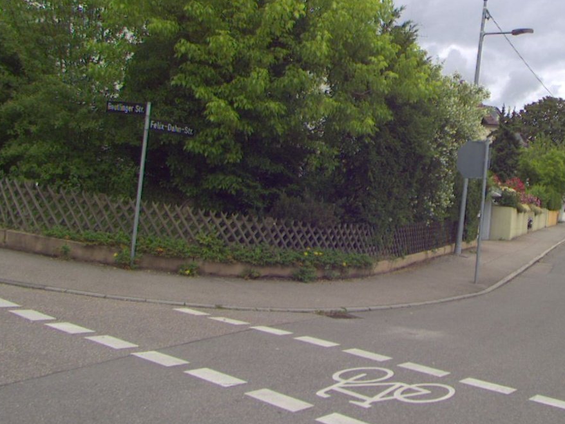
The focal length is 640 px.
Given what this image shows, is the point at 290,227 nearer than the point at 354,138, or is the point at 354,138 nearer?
the point at 290,227

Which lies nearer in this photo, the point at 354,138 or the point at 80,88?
the point at 80,88

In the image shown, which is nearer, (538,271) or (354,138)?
(354,138)

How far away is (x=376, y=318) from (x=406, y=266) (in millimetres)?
6127

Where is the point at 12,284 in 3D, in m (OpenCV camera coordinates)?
(-3.44, 0.91, 8.99)

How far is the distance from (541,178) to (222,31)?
167 feet

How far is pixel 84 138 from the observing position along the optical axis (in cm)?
1327

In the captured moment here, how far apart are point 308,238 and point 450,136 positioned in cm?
665

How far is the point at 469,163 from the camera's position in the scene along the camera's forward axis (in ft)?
48.7

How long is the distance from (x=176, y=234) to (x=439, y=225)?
8.80m

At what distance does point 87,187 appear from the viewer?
41.7ft

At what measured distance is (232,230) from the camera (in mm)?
11642

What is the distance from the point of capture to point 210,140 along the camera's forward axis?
37.3ft

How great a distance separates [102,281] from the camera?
978 cm

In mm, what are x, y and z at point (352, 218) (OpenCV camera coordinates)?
(1510, 140, 13577)

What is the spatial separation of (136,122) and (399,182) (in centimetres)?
567

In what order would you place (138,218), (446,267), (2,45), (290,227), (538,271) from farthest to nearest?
1. (538,271)
2. (446,267)
3. (2,45)
4. (290,227)
5. (138,218)

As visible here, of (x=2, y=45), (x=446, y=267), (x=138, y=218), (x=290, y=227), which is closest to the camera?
(x=138, y=218)

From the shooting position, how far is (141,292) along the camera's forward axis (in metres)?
9.46

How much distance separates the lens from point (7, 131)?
12.9 metres

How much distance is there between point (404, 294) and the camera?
11828mm

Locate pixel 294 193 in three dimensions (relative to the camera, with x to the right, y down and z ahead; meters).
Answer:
(0.28, -0.35, 12.60)

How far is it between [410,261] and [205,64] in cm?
727
